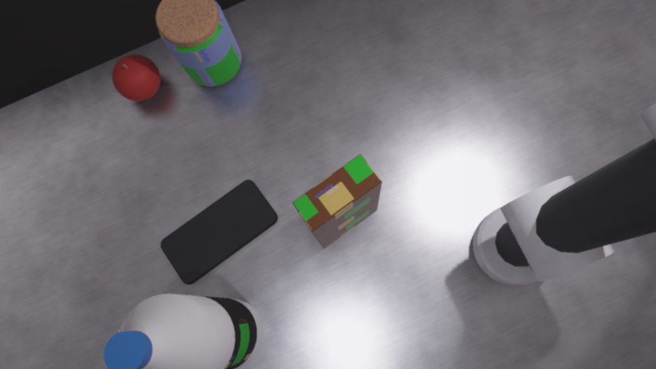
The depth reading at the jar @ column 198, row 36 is 63.0 centimetres.
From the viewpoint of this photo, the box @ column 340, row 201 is 53.4 centimetres away.
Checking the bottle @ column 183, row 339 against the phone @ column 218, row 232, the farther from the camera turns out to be the phone.
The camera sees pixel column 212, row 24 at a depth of 63.4 centimetres.
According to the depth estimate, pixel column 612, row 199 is 36.2 centimetres from the camera.
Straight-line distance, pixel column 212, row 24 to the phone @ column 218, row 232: 27.2 centimetres.
